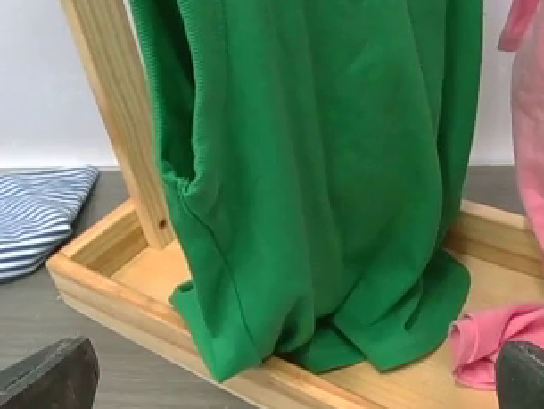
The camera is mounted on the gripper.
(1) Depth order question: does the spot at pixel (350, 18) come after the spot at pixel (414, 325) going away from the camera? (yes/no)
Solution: no
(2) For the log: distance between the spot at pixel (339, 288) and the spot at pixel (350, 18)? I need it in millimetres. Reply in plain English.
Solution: It's about 203 millimetres.
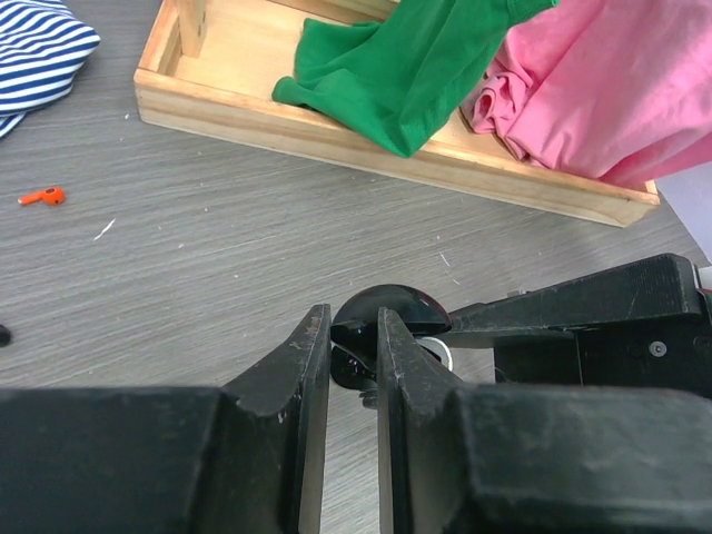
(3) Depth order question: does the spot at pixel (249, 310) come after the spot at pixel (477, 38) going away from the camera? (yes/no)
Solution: yes
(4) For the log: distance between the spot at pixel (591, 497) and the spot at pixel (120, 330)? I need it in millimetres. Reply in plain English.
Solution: It's about 359 millimetres.
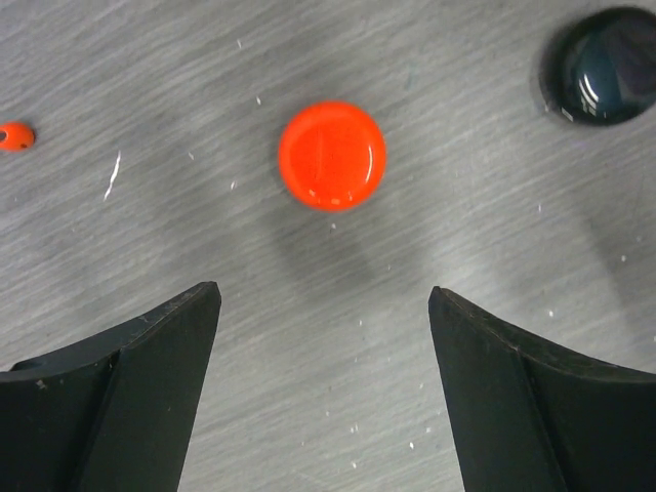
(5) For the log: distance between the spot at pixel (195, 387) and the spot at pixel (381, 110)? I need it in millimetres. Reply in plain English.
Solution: It's about 144 millimetres.
